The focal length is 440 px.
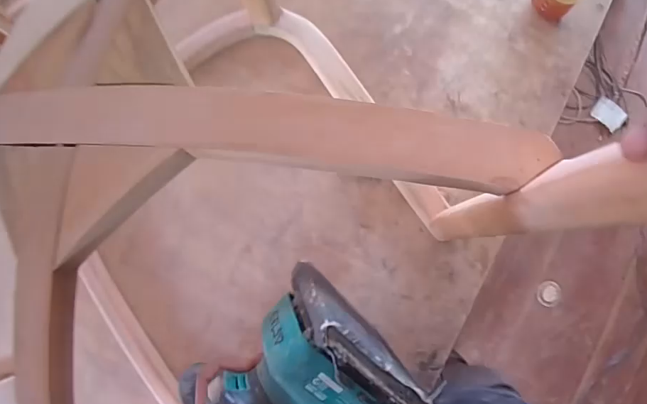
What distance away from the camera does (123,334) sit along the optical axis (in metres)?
0.655

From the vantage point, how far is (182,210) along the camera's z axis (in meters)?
0.703

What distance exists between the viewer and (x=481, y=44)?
2.351 feet

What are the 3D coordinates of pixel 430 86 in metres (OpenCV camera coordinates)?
(0.172, -0.200, 0.713)

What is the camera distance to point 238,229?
0.695 meters

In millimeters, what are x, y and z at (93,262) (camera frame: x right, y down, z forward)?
(-406, 83, 675)

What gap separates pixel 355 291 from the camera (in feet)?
2.198

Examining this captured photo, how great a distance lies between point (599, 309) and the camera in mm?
1317

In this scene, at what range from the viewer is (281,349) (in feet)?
0.885

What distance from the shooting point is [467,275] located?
0.665 m

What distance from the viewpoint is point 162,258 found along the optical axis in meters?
0.700

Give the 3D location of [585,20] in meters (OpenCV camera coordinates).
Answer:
(0.475, -0.383, 0.695)
